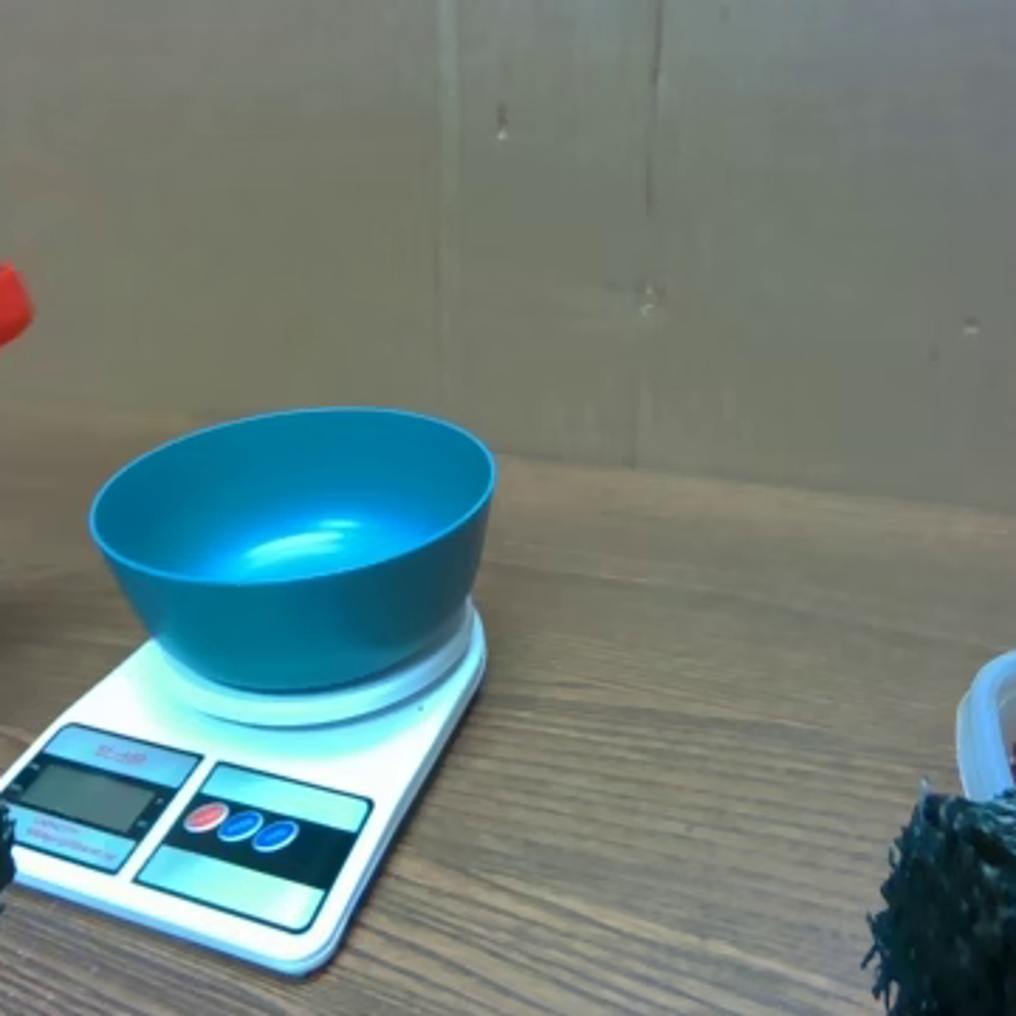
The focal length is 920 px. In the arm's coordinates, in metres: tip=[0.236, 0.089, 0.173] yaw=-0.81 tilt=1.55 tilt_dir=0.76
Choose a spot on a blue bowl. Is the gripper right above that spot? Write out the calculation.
Blue bowl: at (286, 526)
Where the gripper would land: below the image
Gap right in the image: about -0.093 m
Gap up in the image: about 0.342 m
Image right, in the arm's axes = (cos(yaw), sin(yaw)) = (cos(-0.81), sin(-0.81)) = (0.689, -0.724)
Image up, in the arm's axes = (-sin(yaw), cos(yaw)) = (0.724, 0.689)
Move = gap right * image right + gap up * image up = -0.093 * (0.689, -0.724) + 0.342 * (0.724, 0.689) = (0.184, 0.303) m
Target = tip + move = (0.236, 0.089) + (0.184, 0.303) = (0.420, 0.392) m
Length of the move = sqrt(0.184^2 + 0.303^2) = 0.354 m
Lined up (within 0.02 m)? 0.354 >= 0.02, so no
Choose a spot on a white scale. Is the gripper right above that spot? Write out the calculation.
White scale: at (213, 800)
Where the gripper would land: below the image
Gap right in the image: about -0.096 m
Gap up in the image: about 0.184 m
Image right, in the arm's axes = (cos(yaw), sin(yaw)) = (cos(-0.81), sin(-0.81)) = (0.689, -0.724)
Image up, in the arm's axes = (-sin(yaw), cos(yaw)) = (0.724, 0.689)
Move = gap right * image right + gap up * image up = -0.096 * (0.689, -0.724) + 0.184 * (0.724, 0.689) = (0.067, 0.196) m
Target = tip + move = (0.236, 0.089) + (0.067, 0.196) = (0.303, 0.285) m
Length of the move = sqrt(0.067^2 + 0.196^2) = 0.207 m
Lined up (within 0.02 m)? 0.207 >= 0.02, so no
